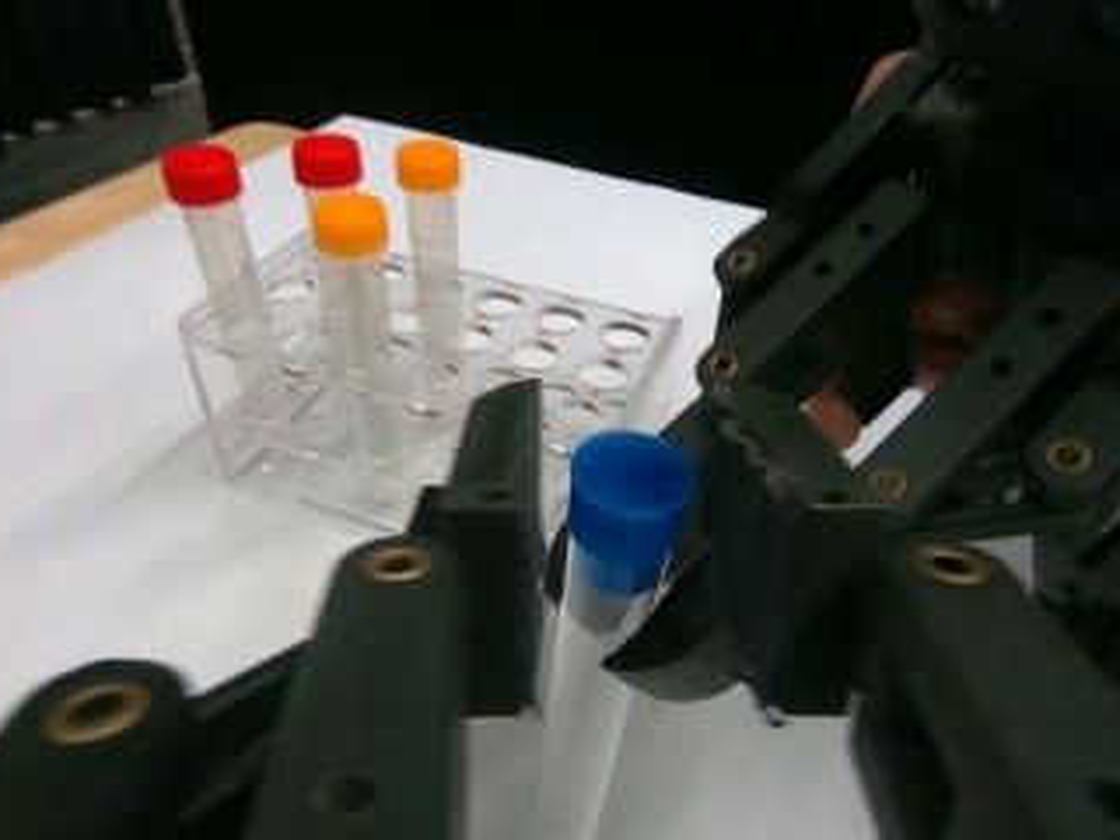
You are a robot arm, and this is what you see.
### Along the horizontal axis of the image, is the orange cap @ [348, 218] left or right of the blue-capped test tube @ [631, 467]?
left

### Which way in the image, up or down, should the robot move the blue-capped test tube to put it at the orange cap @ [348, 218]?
up

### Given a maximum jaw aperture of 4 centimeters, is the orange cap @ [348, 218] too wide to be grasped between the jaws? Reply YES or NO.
NO

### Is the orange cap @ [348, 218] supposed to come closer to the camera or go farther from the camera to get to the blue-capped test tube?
closer

